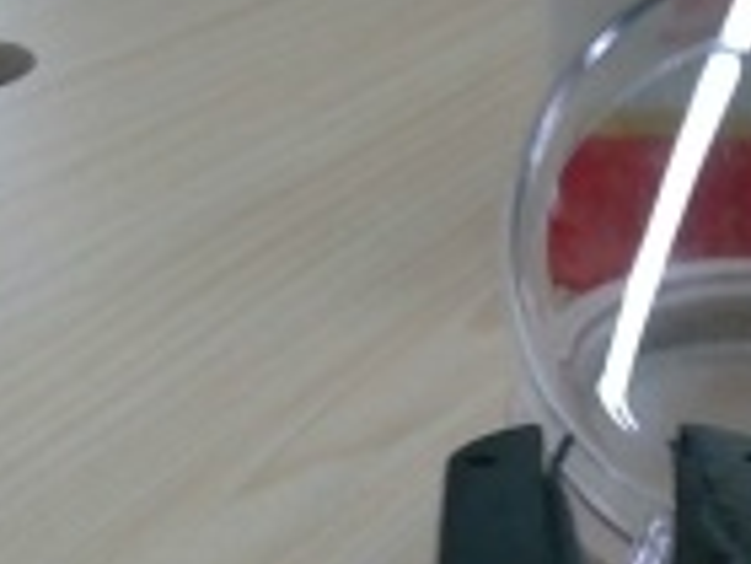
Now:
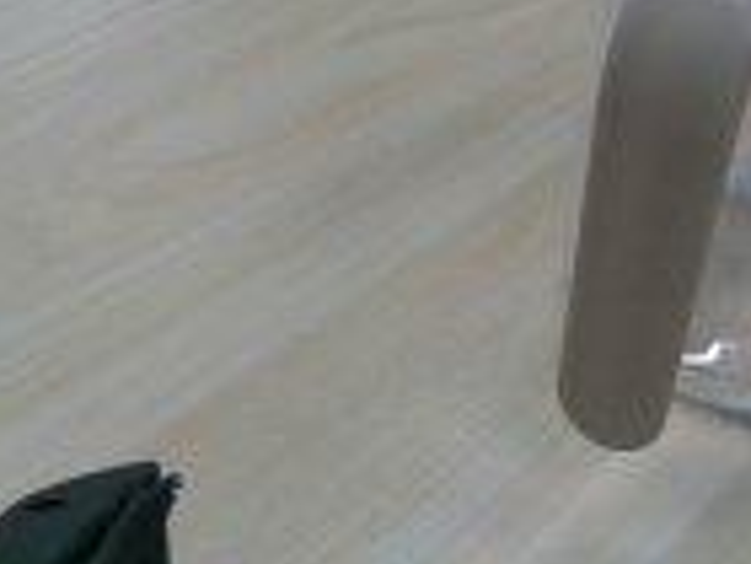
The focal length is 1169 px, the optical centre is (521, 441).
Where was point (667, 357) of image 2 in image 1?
out of view
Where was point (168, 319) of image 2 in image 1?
out of view
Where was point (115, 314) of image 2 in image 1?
out of view
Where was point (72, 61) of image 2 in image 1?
out of view
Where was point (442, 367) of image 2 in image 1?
out of view
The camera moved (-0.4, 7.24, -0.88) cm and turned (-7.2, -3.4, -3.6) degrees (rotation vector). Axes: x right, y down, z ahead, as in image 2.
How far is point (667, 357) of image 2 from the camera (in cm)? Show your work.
In image 1: out of view, so can't triangulate
Estimated depth ≈ 16.1 cm
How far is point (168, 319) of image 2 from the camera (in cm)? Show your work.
In image 1: out of view, so can't triangulate
Estimated depth ≈ 22.0 cm
